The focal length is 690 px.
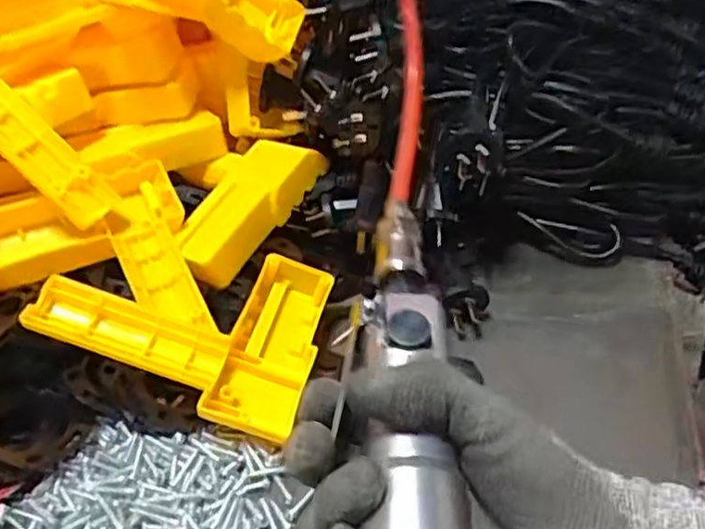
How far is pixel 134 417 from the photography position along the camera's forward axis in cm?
36.5

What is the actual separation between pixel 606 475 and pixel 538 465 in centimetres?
2.9

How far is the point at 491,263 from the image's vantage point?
1.504 ft

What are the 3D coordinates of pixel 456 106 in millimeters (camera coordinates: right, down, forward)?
(67, -102, 446)

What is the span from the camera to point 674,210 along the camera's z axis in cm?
44.4

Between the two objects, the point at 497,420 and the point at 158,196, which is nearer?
the point at 497,420

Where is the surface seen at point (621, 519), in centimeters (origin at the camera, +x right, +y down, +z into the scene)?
(9.6, 9.1, 23.8)

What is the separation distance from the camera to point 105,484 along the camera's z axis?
13.47 inches

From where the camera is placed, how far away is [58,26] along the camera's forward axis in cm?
44.8

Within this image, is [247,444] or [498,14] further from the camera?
[498,14]

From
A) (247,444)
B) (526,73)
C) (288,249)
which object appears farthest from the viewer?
(288,249)

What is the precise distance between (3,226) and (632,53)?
418mm

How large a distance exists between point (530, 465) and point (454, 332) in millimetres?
172

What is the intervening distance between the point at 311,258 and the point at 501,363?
0.15 metres

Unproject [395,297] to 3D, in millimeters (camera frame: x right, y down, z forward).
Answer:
(18, 14, 296)

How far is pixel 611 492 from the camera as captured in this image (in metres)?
0.24

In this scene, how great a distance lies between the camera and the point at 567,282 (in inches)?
17.35

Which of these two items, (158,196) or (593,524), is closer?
(593,524)

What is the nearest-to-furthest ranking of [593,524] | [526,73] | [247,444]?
[593,524]
[247,444]
[526,73]

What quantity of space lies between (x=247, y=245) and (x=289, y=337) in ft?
0.22

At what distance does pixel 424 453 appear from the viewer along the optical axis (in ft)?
0.81

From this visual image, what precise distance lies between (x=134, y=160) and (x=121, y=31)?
8.8cm

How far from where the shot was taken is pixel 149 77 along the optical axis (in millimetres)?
482
